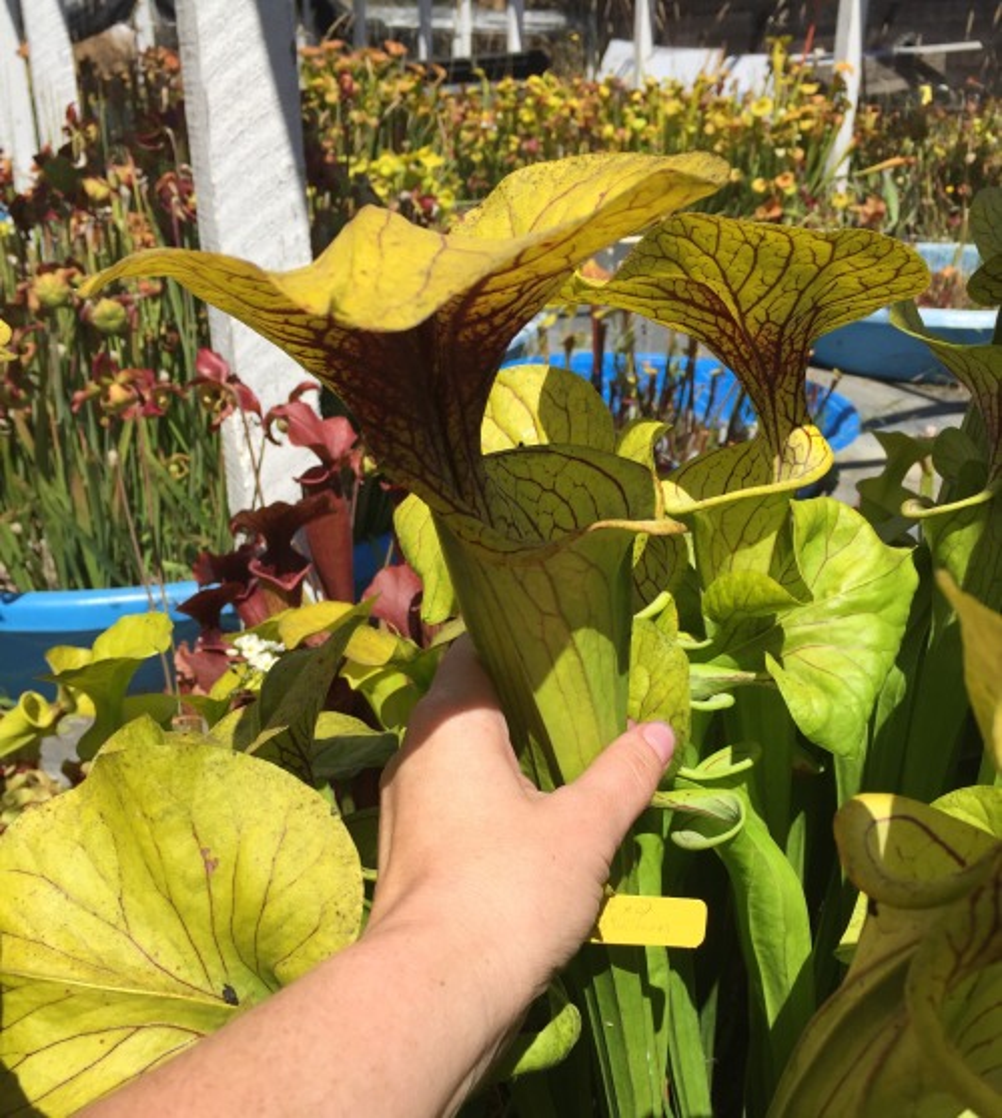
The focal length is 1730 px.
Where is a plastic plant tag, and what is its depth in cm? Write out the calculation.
Pixel: (650, 922)
Edges: (596, 924), (704, 922)
Apparent size = √((704 - 596)² + (924 - 922)²) = 108 px
Physical size ≈ 3.6 cm
Distance from the camera = focal length × physical size / apparent size = 1730 × 3.6 / 108 = 57.7 cm
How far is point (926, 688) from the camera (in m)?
0.670
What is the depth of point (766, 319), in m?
0.636
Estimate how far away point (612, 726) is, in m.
0.589
